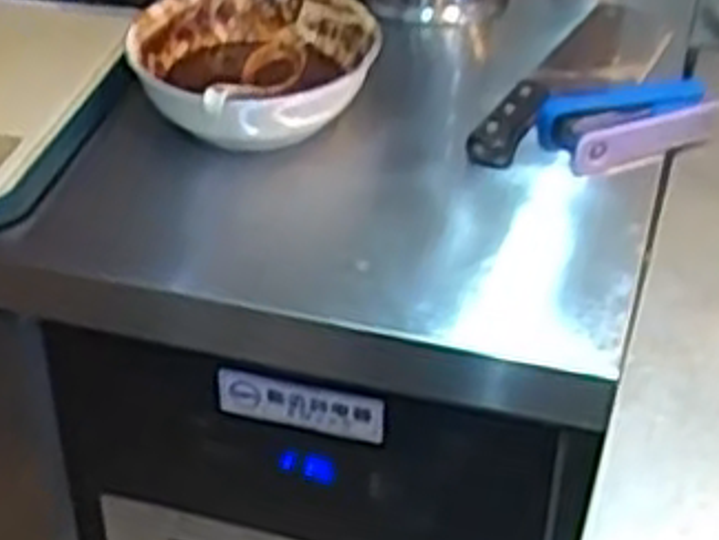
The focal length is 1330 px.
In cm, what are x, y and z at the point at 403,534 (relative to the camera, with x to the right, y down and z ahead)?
(3.1, 18.4, 93.0)

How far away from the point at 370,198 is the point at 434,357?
0.552 feet

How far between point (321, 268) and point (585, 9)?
46.2 cm

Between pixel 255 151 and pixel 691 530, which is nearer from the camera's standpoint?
pixel 691 530

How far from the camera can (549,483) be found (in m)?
0.849

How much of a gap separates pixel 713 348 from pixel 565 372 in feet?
0.314

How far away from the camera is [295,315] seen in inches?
32.03

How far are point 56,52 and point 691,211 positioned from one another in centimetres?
52.4

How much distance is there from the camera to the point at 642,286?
852 millimetres

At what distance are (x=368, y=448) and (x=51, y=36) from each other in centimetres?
45.9

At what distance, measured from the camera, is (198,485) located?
0.950 m

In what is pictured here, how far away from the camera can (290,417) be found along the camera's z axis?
881mm

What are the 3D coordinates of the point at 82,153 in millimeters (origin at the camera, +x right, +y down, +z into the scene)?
(-197, -83, 943)

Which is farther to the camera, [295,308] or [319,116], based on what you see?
[319,116]

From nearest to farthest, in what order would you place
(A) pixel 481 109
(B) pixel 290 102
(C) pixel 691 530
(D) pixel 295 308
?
(C) pixel 691 530 < (D) pixel 295 308 < (B) pixel 290 102 < (A) pixel 481 109

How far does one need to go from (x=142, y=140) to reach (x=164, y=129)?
19 millimetres

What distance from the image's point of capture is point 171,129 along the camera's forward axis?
0.934m

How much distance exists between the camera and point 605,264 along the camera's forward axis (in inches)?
33.35

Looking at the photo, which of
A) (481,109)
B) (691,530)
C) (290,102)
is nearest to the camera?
(691,530)

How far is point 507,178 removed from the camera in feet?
3.058

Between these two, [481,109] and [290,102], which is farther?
[481,109]

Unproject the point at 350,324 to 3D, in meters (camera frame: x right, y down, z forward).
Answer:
(-0.005, 0.033, 0.809)

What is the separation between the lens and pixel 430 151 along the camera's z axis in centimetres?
97.3
